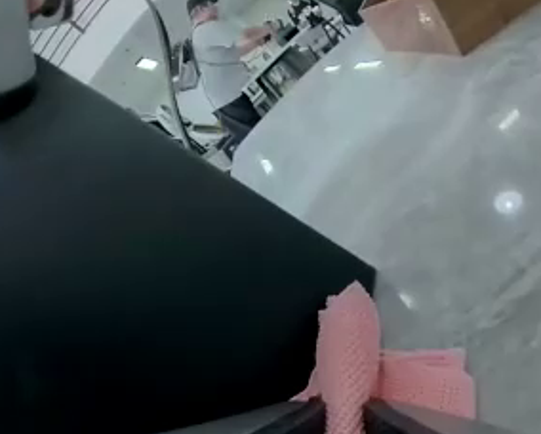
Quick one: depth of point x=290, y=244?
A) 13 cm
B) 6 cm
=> A) 13 cm
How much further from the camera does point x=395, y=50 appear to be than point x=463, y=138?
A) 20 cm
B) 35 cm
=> A) 20 cm
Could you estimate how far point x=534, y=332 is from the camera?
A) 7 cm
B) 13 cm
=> A) 7 cm
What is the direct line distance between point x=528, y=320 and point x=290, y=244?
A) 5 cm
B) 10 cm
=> B) 10 cm
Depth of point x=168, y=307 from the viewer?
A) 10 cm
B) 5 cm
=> A) 10 cm
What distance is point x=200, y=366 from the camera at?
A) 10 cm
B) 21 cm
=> A) 10 cm
